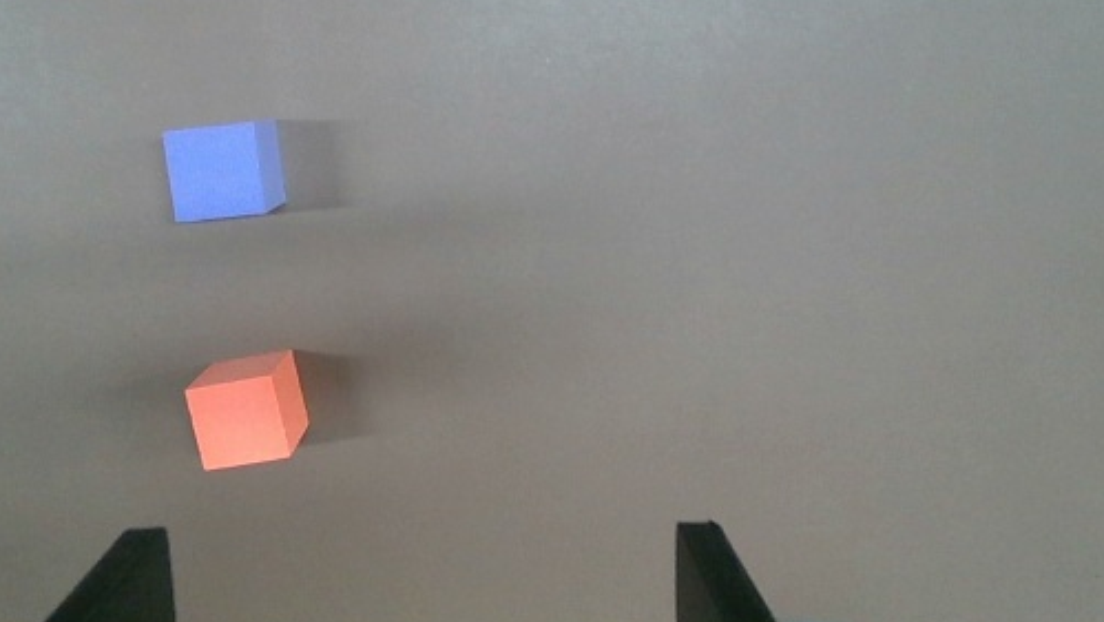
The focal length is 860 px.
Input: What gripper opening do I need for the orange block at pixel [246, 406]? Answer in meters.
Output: 0.082 metres
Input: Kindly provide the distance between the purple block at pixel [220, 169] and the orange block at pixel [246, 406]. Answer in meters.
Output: 0.162 metres
